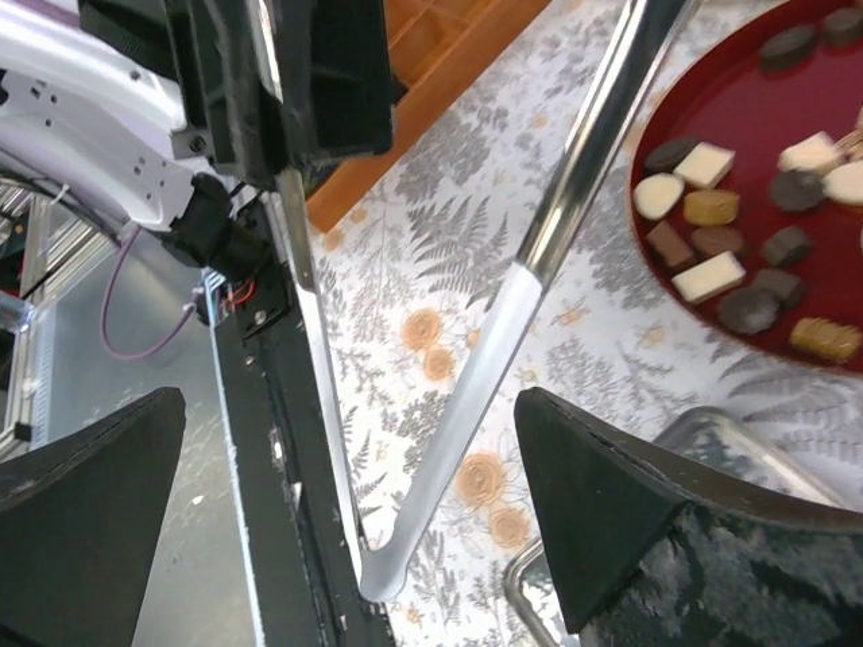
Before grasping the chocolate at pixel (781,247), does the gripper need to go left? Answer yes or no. no
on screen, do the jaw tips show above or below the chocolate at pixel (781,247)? below
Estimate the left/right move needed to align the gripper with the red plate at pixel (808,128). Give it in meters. right: 0.314 m
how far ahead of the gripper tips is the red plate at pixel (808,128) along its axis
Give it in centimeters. 27.9 cm
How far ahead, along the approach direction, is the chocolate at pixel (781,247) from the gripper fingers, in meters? 0.189 m
